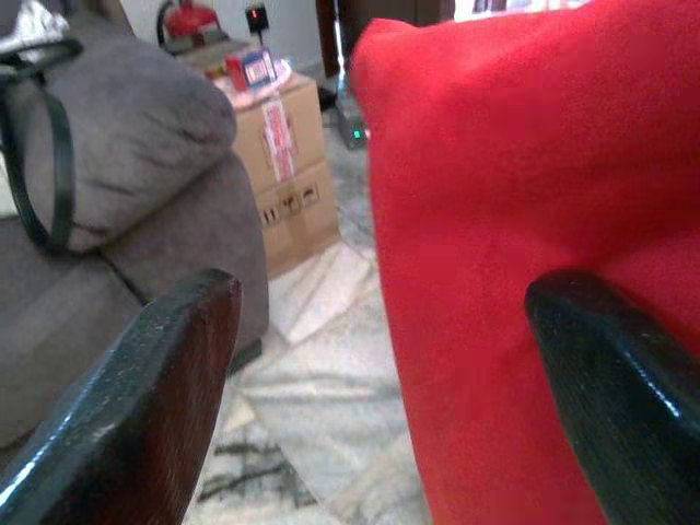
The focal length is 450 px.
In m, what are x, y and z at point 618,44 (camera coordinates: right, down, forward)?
(0.041, -0.033, 0.067)

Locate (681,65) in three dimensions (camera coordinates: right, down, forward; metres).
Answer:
(0.048, -0.028, 0.064)

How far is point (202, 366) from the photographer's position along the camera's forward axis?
0.075 metres

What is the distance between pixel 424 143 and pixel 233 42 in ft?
3.425

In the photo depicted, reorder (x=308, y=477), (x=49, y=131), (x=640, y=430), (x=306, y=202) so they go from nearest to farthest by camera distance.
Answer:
1. (x=640, y=430)
2. (x=49, y=131)
3. (x=308, y=477)
4. (x=306, y=202)

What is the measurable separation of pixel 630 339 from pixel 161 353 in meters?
0.069

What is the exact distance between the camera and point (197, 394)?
0.073 meters

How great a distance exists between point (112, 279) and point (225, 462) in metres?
0.401

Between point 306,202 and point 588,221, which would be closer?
point 588,221

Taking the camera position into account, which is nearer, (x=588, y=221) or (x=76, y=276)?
(x=588, y=221)

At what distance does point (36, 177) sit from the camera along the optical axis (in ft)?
1.742

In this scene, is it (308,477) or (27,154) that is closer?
(27,154)

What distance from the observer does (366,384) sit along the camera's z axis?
87.1cm

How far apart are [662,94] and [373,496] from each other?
78.6cm

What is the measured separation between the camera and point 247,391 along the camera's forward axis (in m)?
0.885

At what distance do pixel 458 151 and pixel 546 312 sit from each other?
3.9 cm

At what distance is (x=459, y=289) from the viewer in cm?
11.6

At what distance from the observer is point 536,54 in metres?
0.079

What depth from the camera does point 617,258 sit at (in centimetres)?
8.6

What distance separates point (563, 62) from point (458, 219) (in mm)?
42

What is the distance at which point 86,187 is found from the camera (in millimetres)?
506

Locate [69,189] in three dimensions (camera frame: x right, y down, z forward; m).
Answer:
(-0.320, -0.082, 0.503)

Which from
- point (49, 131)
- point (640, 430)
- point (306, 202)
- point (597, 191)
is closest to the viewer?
point (640, 430)
